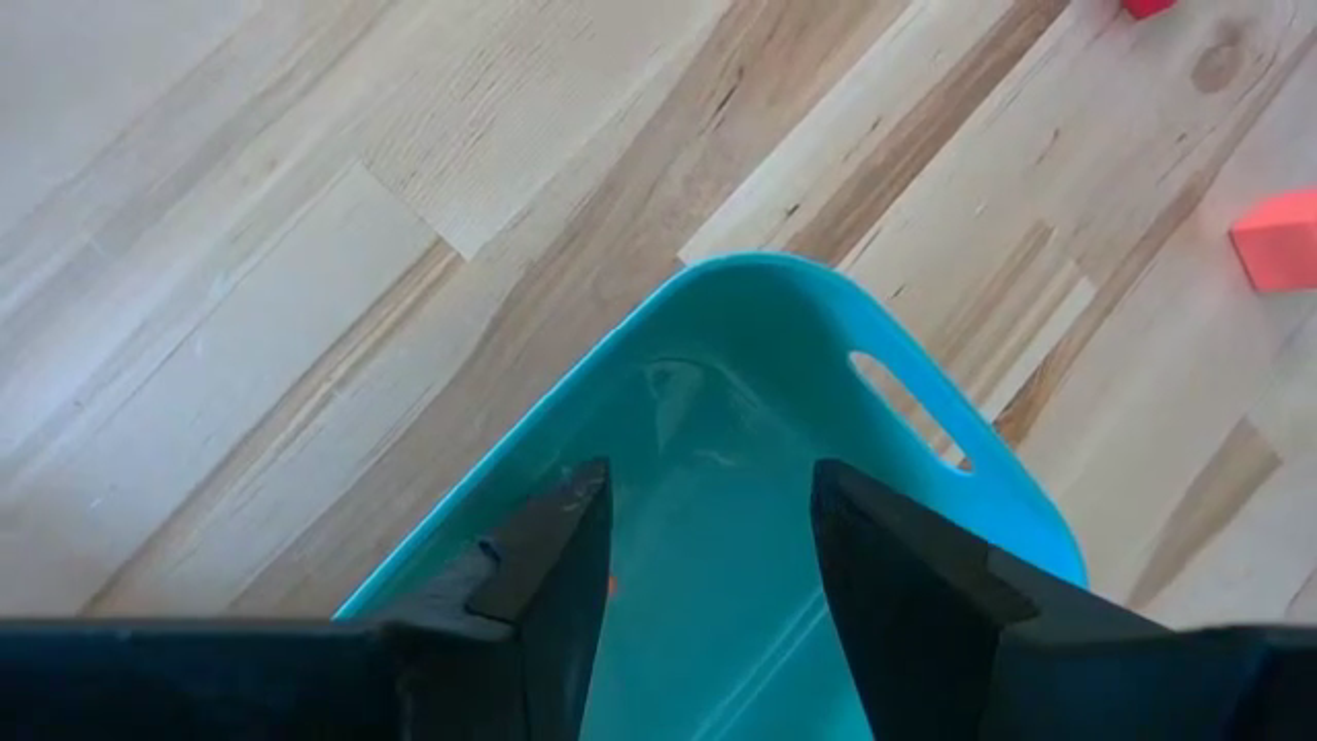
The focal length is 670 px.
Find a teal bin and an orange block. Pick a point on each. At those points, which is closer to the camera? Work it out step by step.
Teal bin: at (715, 394), depth ≈ 22.1 cm
Orange block: at (1272, 235), depth ≈ 26.2 cm
Depths: 22.1 < 26.2
Closer: teal bin
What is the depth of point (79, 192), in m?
0.176
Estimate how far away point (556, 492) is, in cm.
9.1
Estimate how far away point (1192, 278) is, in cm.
27.2
